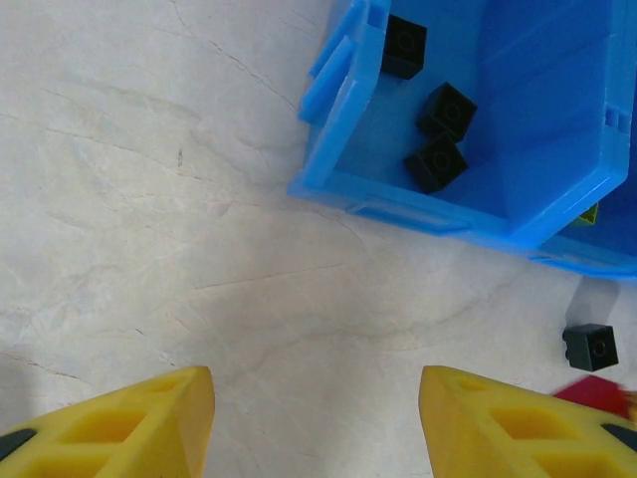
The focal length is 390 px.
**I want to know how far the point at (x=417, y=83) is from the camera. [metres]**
0.301 meters

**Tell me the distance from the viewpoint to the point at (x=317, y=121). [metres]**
0.260 meters

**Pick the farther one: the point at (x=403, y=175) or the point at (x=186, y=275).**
the point at (x=403, y=175)

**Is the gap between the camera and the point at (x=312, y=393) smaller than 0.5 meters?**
yes

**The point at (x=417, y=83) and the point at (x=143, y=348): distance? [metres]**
0.268 meters

